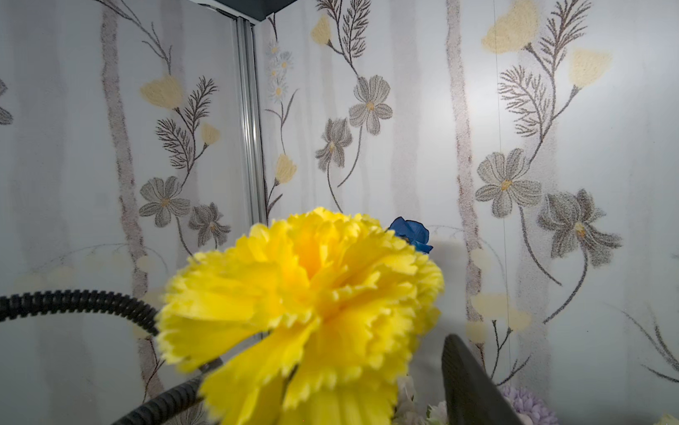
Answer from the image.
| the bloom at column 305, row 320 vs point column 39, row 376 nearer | bloom at column 305, row 320 |
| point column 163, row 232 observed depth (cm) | 64 |
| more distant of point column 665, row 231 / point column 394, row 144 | point column 394, row 144 |
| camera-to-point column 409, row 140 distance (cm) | 52 |
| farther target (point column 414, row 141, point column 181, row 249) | point column 181, row 249 |
